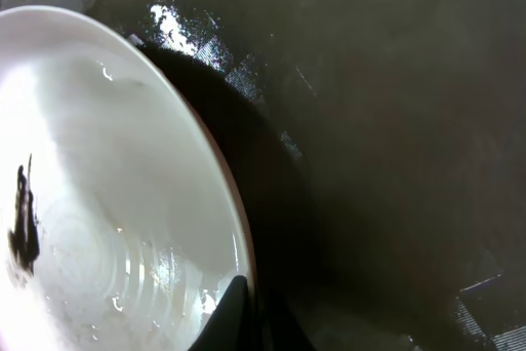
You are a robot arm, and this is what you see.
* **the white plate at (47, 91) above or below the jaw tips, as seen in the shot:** above
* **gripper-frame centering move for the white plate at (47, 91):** left by 8.7cm; up by 4.3cm
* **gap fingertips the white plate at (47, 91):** 11.8cm
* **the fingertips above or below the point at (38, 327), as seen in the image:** above
